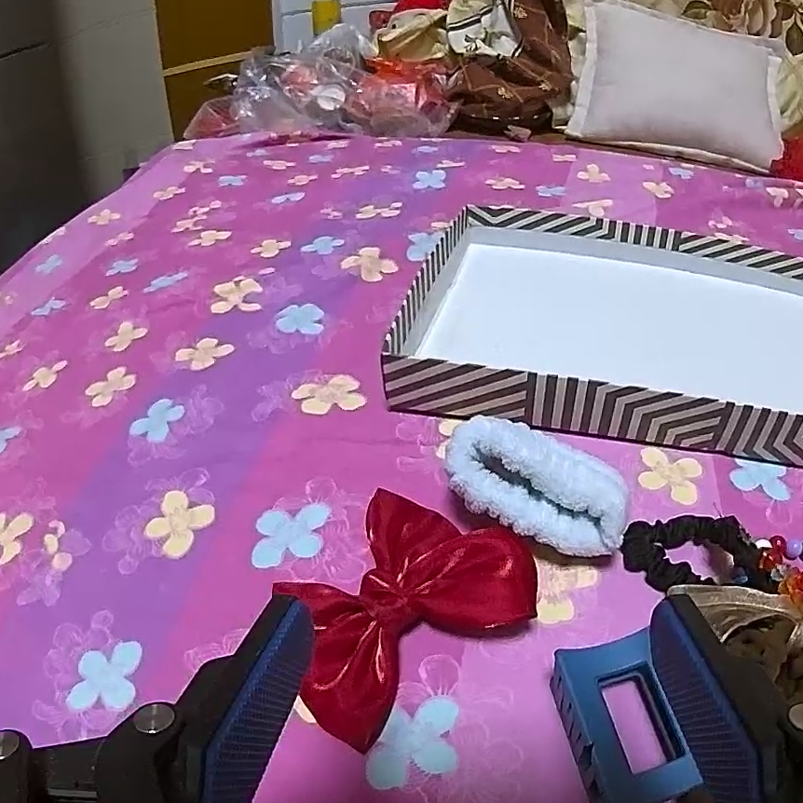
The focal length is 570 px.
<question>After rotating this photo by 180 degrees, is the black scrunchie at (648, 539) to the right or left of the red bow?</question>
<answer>left</answer>
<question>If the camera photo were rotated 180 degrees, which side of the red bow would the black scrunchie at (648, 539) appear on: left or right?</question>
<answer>left</answer>
